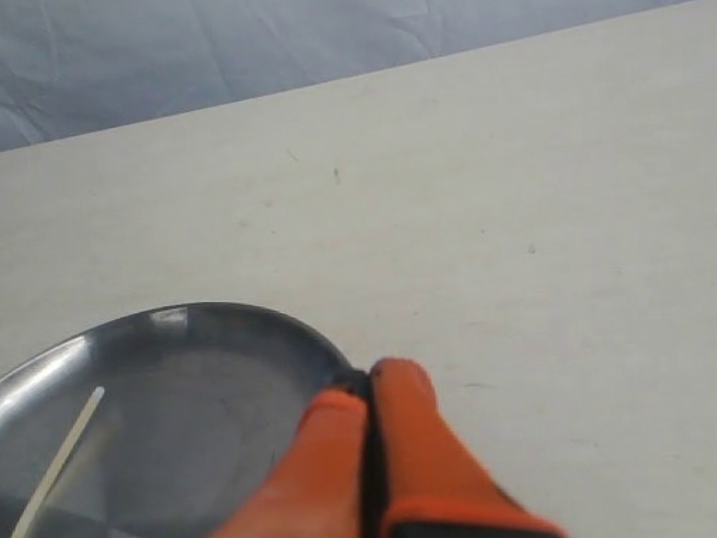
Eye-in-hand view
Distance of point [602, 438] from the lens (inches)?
12.3
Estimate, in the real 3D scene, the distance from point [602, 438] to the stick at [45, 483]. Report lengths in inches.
10.7
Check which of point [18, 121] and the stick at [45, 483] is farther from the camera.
point [18, 121]
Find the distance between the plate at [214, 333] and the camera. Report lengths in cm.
41.2
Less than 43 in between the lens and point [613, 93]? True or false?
True
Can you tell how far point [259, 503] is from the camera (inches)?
3.1
